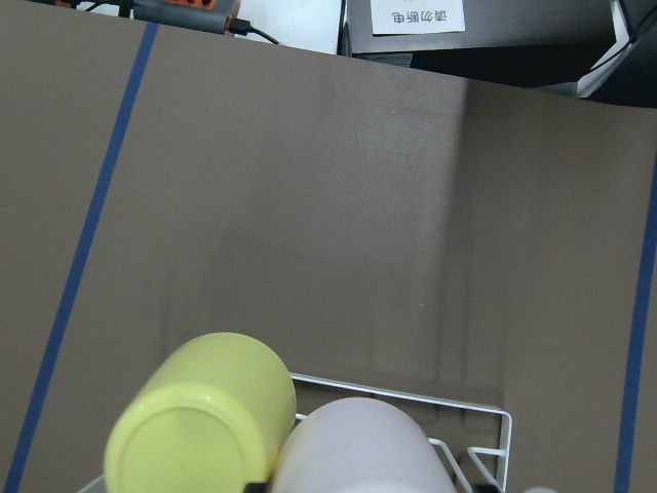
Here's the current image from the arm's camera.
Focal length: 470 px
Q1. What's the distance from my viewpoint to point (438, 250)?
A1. 13.5 inches

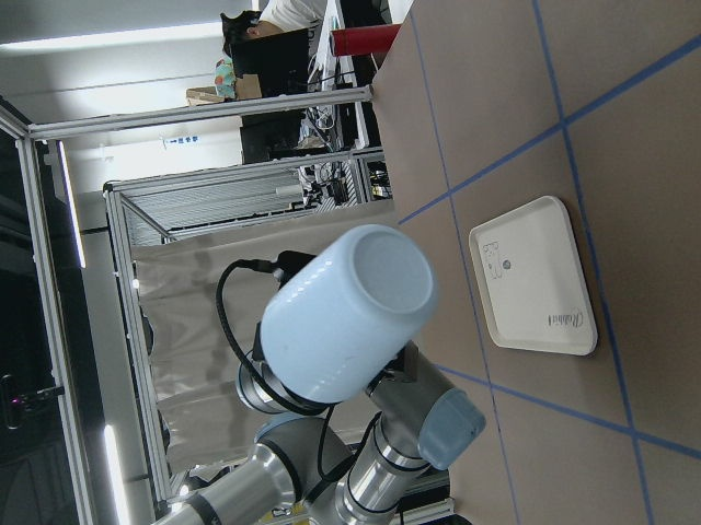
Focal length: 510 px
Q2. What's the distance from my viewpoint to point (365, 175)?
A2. 81.0 inches

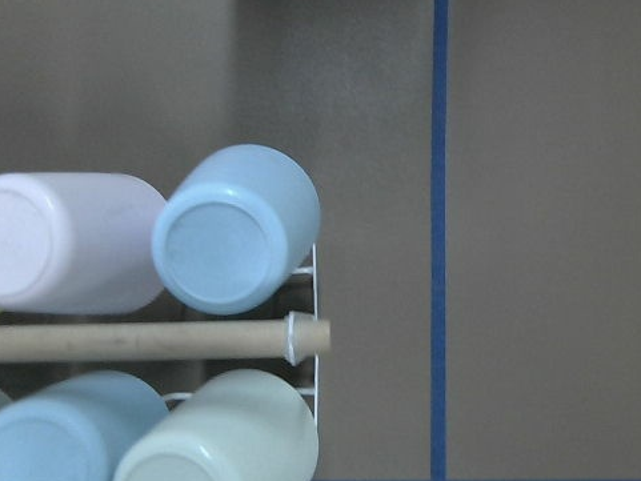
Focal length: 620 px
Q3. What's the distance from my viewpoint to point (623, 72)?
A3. 16.9 inches

